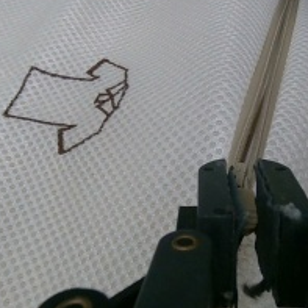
Which has the larger depth value, the spot at pixel (55, 88) or the spot at pixel (64, 246)?
(1) the spot at pixel (64, 246)
(2) the spot at pixel (55, 88)
(2)

Based on this photo, what's the distance between the zipper located at (269, 86) and the spot at pixel (218, 57)?
(1) 3.8 cm
(2) 2.5 cm
(1)

Quick one: the spot at pixel (186, 114) nearer the lens than the spot at pixel (162, 28)?
(1) Yes
(2) No
(1)

The zipper located at (269, 86): less than 40 cm from camera?
(1) Yes
(2) No
(1)

Any idea how far the spot at pixel (55, 88) is from the spot at pixel (64, 246)?
(1) 14.4 cm
(2) 9.1 cm
(2)

